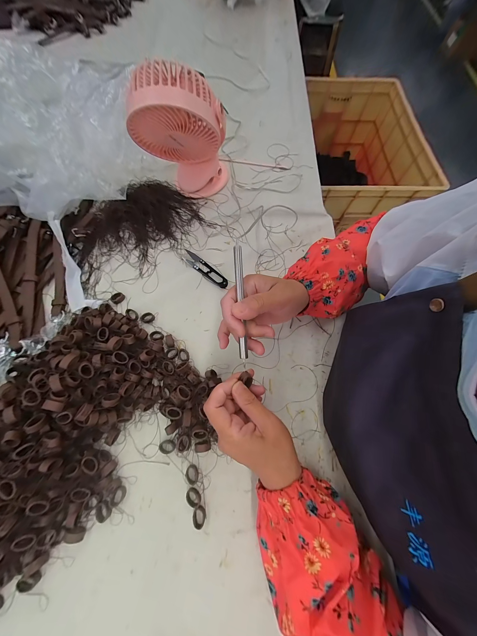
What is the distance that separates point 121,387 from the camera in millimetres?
284

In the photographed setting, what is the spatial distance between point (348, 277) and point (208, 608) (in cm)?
42.8

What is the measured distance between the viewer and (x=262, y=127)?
512 mm

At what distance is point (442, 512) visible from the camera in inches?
6.30

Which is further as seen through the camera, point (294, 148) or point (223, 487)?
point (294, 148)

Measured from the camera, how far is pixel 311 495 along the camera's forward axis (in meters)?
0.22

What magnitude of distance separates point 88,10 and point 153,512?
1208mm

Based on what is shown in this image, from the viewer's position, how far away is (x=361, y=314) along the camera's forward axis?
0.890 feet

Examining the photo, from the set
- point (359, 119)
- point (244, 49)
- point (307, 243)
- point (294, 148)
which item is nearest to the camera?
point (307, 243)

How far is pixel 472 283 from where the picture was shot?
0.586 ft

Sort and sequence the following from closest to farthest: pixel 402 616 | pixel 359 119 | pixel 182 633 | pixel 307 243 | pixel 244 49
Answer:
1. pixel 402 616
2. pixel 182 633
3. pixel 307 243
4. pixel 244 49
5. pixel 359 119

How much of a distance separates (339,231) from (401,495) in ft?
3.71

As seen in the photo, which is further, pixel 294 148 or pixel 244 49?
pixel 244 49

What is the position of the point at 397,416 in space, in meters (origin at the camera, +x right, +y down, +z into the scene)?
(0.147, 0.091, 0.198)

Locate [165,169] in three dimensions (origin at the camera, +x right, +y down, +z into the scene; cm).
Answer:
(-15.4, -31.2, 45.1)

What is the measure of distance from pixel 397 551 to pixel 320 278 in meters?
0.27

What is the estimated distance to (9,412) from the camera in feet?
0.81

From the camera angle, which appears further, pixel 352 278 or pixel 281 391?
pixel 281 391

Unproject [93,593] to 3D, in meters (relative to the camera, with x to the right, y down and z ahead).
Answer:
(-0.167, 0.319, 0.248)

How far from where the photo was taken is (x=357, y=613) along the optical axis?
0.598ft

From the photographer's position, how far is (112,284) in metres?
0.37

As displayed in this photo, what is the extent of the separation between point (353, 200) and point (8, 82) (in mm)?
1037

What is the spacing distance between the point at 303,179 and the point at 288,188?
0.05m
